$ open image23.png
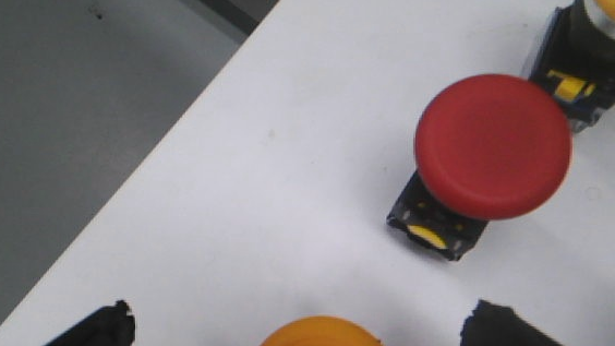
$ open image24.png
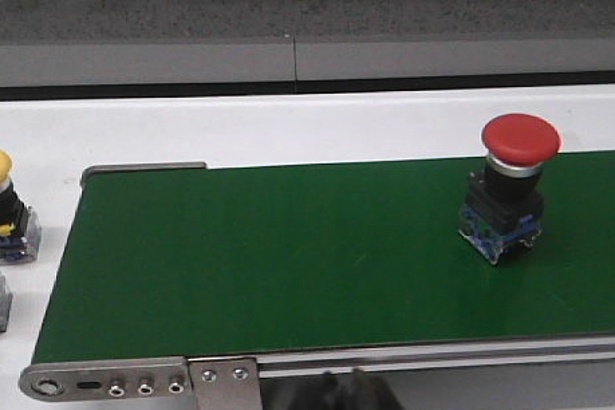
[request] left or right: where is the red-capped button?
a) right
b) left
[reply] a) right
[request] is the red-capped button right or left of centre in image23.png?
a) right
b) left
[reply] a) right
